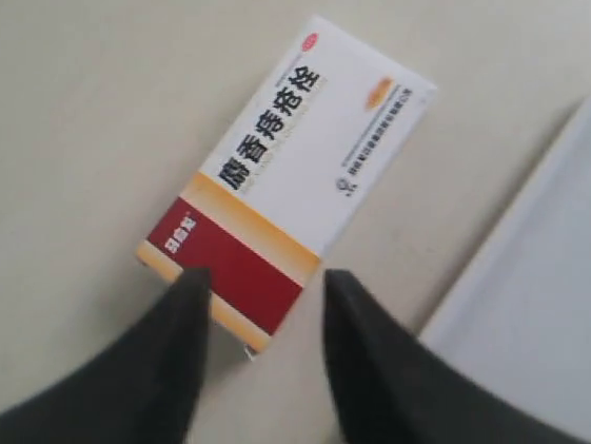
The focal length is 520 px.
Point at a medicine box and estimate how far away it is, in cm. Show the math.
Position in the image: (284, 176)
Edge pixels: (224, 138), (347, 222)
Apparent span = sqrt((347 - 224)**2 + (222 - 138)**2) = 149 px
True span ~ 5.3 cm
Depth = focal length * true span / apparent span = 520 * 5.3 / 149 = 18.5 cm
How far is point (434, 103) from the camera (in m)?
0.228
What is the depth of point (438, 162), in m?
0.221
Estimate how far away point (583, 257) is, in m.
0.207
